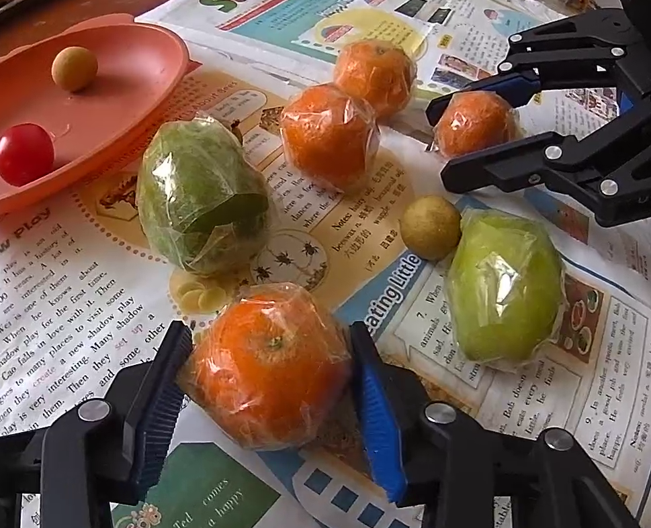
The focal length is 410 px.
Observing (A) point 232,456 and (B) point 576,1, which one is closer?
(A) point 232,456

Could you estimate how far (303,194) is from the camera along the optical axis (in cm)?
16.5

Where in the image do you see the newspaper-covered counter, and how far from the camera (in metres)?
(11, 331), 0.113 metres

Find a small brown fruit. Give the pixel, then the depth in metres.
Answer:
(74,70), 0.175 metres

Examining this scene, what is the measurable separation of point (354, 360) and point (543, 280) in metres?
0.059

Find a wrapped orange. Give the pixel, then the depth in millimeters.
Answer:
(269, 367), 92 millimeters

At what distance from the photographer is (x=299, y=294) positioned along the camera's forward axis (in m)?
0.107

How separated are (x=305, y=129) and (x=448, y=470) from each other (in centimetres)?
11.9

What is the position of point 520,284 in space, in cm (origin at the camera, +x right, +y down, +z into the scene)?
(5.6, 0.6, 10.8)

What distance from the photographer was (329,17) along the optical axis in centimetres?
26.5

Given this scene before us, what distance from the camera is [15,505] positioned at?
0.054m

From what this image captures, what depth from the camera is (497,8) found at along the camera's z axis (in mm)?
325

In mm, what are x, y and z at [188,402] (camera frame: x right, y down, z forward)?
(-40, 42, 115)

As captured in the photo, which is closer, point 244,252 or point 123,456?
point 123,456

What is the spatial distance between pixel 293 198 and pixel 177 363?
86 millimetres

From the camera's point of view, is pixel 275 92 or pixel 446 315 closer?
pixel 446 315

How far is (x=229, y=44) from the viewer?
0.746 feet

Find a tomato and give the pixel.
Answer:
(24, 154)

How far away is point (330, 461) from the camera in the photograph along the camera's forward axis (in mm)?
112

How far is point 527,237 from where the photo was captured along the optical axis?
0.115 meters

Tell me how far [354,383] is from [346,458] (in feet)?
0.085
